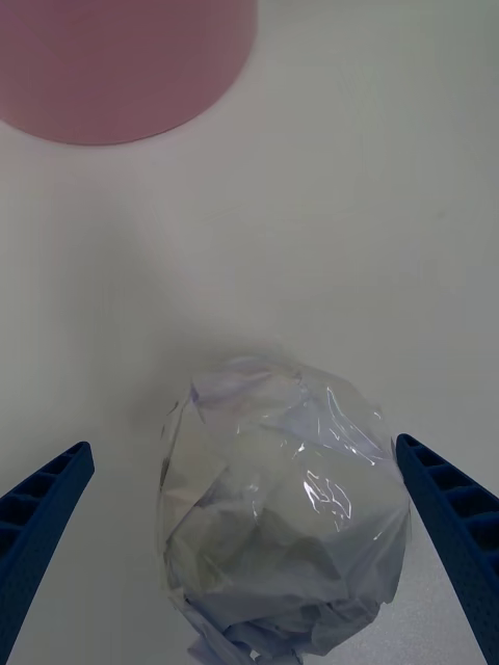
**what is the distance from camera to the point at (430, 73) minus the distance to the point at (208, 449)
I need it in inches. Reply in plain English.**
It's 4.0 inches farther away.

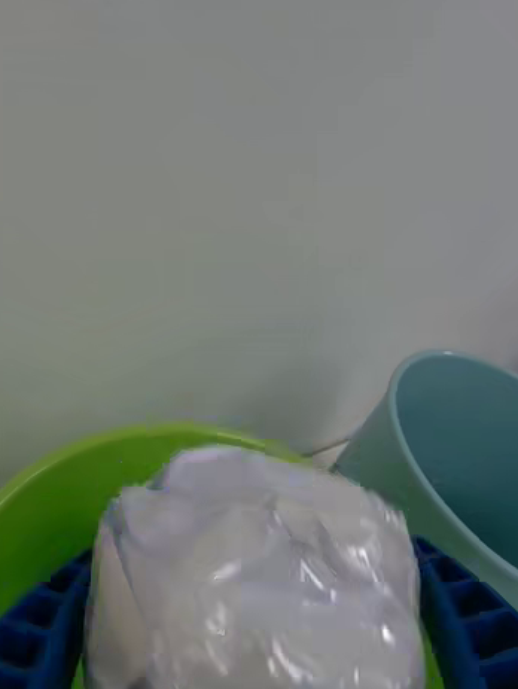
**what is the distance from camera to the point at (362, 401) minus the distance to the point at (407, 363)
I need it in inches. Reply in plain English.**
It's 9.0 inches farther away.

